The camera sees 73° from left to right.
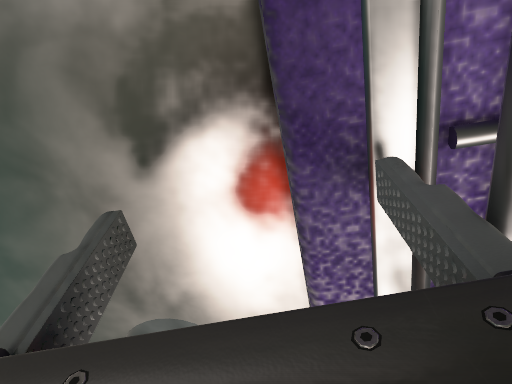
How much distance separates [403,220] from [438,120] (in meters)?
0.046

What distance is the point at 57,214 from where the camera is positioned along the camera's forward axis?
194mm

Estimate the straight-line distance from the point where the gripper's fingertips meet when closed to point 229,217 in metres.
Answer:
0.040

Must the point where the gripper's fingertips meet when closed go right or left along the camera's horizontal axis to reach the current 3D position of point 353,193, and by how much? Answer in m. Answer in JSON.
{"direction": "right", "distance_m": 0.049}

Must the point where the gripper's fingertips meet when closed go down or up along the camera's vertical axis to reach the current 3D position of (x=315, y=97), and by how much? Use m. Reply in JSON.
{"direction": "up", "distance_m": 0.044}

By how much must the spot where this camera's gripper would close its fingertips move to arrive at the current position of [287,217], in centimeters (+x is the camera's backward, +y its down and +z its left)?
(-3.6, 0.8, -2.0)

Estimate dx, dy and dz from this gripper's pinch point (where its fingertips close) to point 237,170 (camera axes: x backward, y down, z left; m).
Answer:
(-0.023, -0.017, 0.006)

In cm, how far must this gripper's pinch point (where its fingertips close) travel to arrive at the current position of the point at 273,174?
3.0

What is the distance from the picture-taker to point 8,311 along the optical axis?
234mm

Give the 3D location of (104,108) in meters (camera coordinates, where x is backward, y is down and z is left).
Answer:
(-0.163, -0.039, 0.071)

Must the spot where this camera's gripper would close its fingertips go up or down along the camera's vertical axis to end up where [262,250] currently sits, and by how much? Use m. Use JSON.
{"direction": "down", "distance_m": 0.028}

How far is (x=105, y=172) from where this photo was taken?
0.180m

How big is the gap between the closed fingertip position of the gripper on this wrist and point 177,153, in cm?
4.8

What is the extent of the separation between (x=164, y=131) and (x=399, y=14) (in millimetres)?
111

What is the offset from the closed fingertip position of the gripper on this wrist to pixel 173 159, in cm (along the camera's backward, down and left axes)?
(-2.2, -2.2, 3.9)

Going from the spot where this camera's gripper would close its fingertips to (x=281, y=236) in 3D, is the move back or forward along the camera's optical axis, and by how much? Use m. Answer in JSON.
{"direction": "forward", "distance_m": 0.042}

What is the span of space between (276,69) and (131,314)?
0.184m

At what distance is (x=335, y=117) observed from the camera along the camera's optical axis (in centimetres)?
14.5

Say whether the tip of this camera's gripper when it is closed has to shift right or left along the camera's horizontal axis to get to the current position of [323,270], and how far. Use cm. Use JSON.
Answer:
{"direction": "right", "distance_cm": 3.9}

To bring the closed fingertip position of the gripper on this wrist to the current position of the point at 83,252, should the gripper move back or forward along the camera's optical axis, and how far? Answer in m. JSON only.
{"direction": "back", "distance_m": 0.027}
